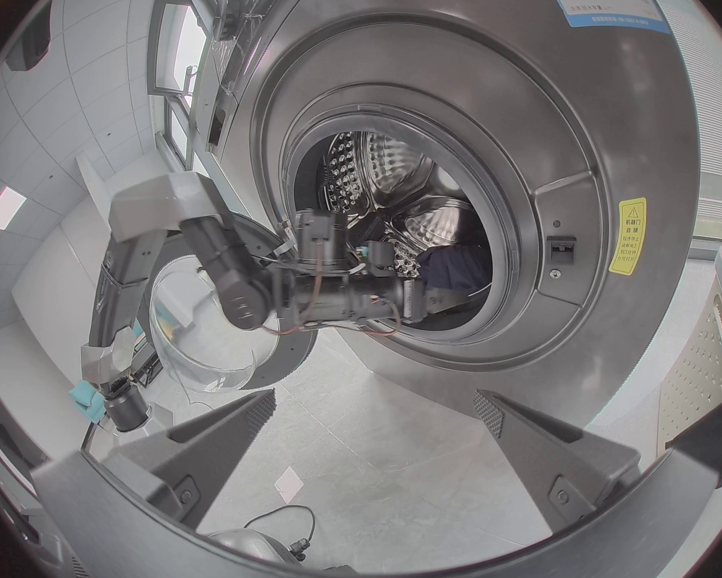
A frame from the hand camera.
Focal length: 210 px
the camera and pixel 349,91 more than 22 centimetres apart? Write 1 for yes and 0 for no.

0

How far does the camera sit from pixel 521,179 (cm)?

Somewhere near 11 centimetres.

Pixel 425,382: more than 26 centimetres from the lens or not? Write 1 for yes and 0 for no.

1

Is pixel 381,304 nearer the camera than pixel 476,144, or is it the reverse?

Should be pixel 476,144.

